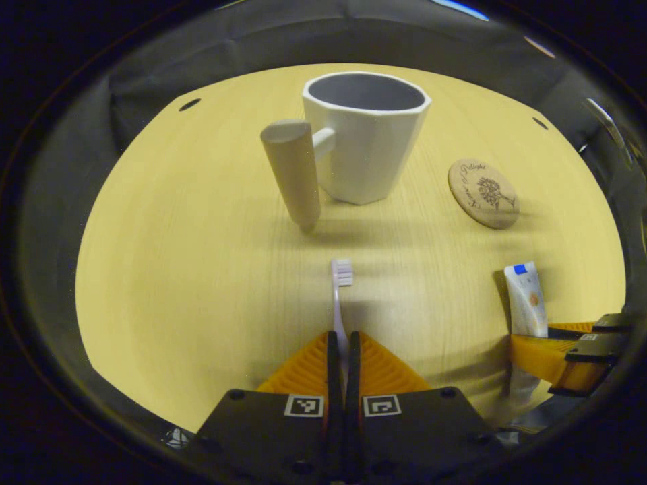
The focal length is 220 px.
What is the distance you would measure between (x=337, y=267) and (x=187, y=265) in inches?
5.18

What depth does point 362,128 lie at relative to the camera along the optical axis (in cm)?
9.5

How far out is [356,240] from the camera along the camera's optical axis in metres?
0.164

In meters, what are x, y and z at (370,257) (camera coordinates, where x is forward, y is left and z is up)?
(0.158, -0.035, -0.013)

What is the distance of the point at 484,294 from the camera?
139mm

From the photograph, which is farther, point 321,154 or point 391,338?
point 391,338

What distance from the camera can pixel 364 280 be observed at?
0.152 meters

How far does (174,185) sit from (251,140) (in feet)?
0.357

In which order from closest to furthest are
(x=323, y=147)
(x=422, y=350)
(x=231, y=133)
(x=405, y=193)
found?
(x=323, y=147)
(x=422, y=350)
(x=405, y=193)
(x=231, y=133)

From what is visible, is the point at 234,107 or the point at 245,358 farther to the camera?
the point at 234,107

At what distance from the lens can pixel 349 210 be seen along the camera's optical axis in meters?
0.173

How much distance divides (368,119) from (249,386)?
0.214 meters

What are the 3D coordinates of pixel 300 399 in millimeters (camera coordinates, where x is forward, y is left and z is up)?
(60, 10, -66)

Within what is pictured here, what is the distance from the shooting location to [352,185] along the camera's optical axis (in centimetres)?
14.9

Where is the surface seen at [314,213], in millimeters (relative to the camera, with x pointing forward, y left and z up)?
(140, 6, 22)

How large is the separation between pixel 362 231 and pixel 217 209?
0.435ft

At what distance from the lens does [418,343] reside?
0.132m

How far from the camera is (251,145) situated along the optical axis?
21.3 centimetres

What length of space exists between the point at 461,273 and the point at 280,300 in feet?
0.478

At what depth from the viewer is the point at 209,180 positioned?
197 mm

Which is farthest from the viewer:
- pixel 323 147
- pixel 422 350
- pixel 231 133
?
pixel 231 133

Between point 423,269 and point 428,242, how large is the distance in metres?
0.027

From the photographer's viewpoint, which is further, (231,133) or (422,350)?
(231,133)
